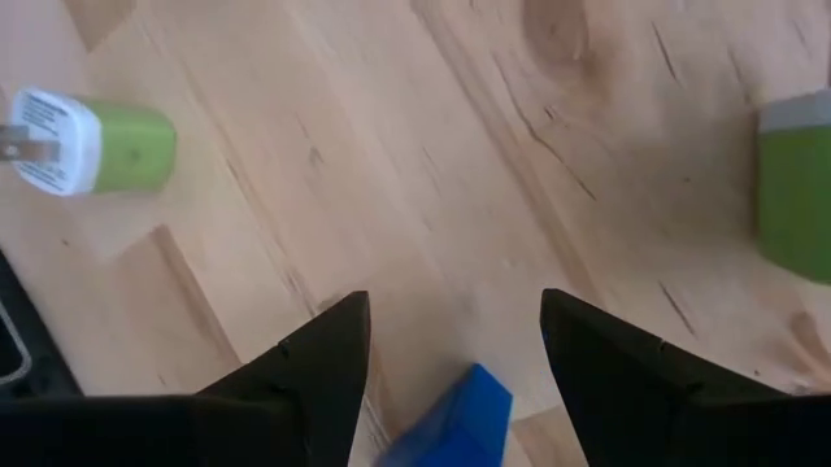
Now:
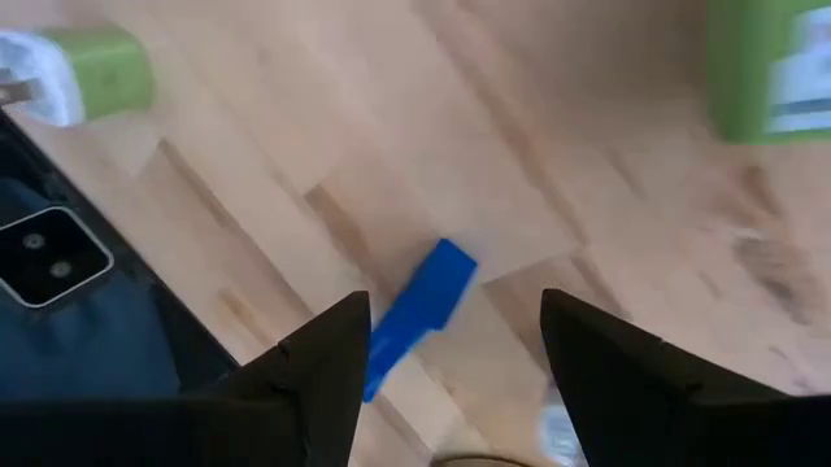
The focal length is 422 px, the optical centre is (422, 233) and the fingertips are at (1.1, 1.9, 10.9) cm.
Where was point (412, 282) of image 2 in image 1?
[439, 417]
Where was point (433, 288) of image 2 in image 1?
[468, 428]
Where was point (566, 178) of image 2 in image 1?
[621, 305]
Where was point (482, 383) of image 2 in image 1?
out of view
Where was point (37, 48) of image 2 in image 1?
[70, 112]
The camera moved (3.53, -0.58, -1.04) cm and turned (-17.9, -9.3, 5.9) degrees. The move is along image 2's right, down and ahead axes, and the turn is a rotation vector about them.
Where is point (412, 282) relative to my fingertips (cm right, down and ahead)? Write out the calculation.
Match in image 1: (439, 417)
Lens distortion: small
Corrected for the turn = (439, 417) rotated by (17.9, 9.3, -5.9) degrees = (516, 271)
Shift in x = 516 − 412 = 104 px
Pixels from centre = 516 − 422 = 94 px
Depth = (focal length × move right − pixels from centre × move ahead) ÷ shift = (422 × 3.53 − 94 × (-1.04)) ÷ 104 = (1489.66 − (-97.76)) ÷ 104 = 1587.42 ÷ 104 = 15.3 cm
Right of the camera = (x − centre x) × depth ÷ focal length = (412 − 422) × 15.3 ÷ 422 = -0.4 cm
Down from the camera = (y − centre y) × depth ÷ focal length = (282 − 233) × 15.3 ÷ 422 = 1.8 cm
Offset = (right, down, depth) − fingertips = (-0.4, 1.8, 15.3) − (1.1, 1.9, 10.9) = (-1.5, -0.1, 4.4) cm
Would the fingertips close on that exact spot? no
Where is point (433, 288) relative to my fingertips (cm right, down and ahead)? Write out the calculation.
Match in image 1: (468, 428)
Lens distortion: small
Corrected for the turn = (468, 428) rotated by (17.9, 9.3, -5.9) degrees = (545, 279)
Shift in x = 545 − 433 = 112 px
Pixels from centre = 545 − 422 = 123 px
Depth = (focal length × move right − pixels from centre × move ahead) ÷ shift = (422 × 3.53 − 123 × (-1.04)) ÷ 112 = (1489.66 − (-127.92)) ÷ 112 = 1617.58 ÷ 112 = 14.4 cm
Right of the camera = (x − centre x) × depth ÷ focal length = (433 − 422) × 14.4 ÷ 422 = 0.4 cm
Down from the camera = (y − centre y) × depth ÷ focal length = (288 − 233) × 14.4 ÷ 422 = 1.9 cm
Offset = (right, down, depth) − fingertips = (0.4, 1.9, 14.4) − (1.1, 1.9, 10.9) = (-0.7, 0.0, 3.5) cm
Would the fingertips close on that exact spot? no
